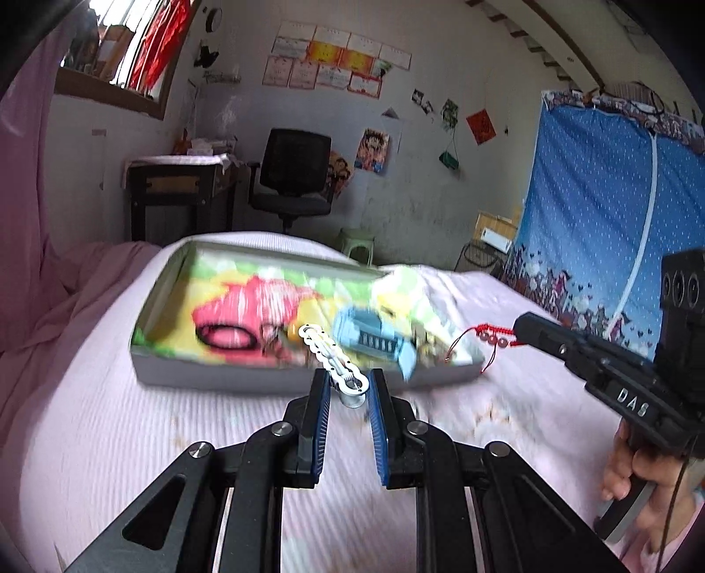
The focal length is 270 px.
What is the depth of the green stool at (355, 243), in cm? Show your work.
Actual size ≈ 26.4 cm
Endpoints: (339, 237), (372, 250)
Size in pixels = sqrt((372 - 339)^2 + (250 - 237)^2) = 35 px
Distance = focal length * actual size / size in pixels = 270 * 26.4 / 35 = 203.7 cm
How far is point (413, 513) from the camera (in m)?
0.125
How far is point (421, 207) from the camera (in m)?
2.366
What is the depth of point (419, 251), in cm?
259.9
